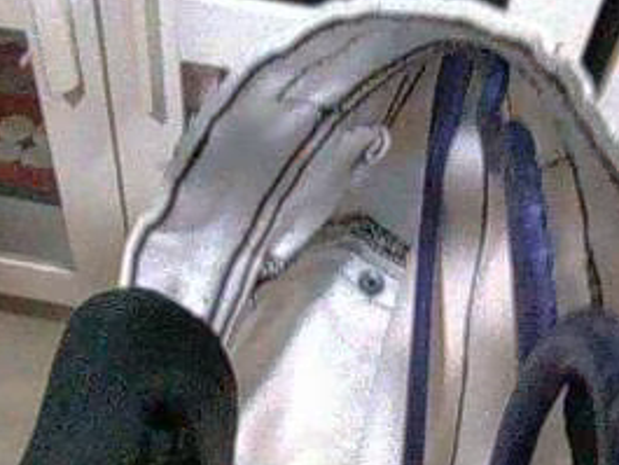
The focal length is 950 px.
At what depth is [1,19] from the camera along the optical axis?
2.448 feet

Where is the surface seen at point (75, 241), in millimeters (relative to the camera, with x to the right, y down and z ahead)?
(-226, 10, 917)

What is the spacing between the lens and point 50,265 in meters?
0.98

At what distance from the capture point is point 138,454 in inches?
2.82

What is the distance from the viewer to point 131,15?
70.9cm

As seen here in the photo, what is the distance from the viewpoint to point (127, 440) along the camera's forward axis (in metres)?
0.07

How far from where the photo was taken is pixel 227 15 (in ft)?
2.31

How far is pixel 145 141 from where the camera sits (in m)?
0.81

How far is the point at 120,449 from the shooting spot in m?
0.07

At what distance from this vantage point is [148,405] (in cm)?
7.9
